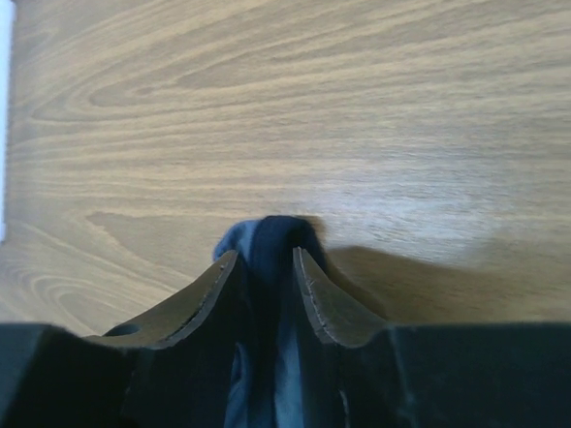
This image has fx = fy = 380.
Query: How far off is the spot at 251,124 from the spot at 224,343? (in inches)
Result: 4.6 in.
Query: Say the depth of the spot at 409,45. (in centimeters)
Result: 14.0 cm.
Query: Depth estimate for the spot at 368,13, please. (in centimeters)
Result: 15.0 cm.
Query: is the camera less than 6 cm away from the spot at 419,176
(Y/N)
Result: N.
